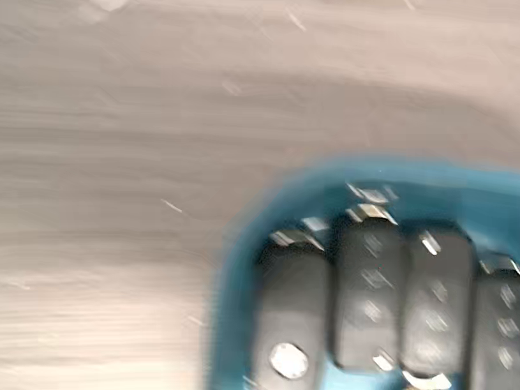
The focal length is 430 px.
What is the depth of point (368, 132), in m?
0.208
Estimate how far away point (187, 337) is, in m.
0.193
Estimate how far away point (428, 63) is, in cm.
21.3
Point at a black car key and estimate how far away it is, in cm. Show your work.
Position in the image: (293, 297)
Endpoints: (256, 313), (328, 320)
Size in the image = √((328 − 256)² + (320 − 313)²) = 72 px
True size ≈ 3.0 cm
Distance from the camera = focal length × true size ÷ size in the image = 430 × 3.0 ÷ 72 = 17.9 cm
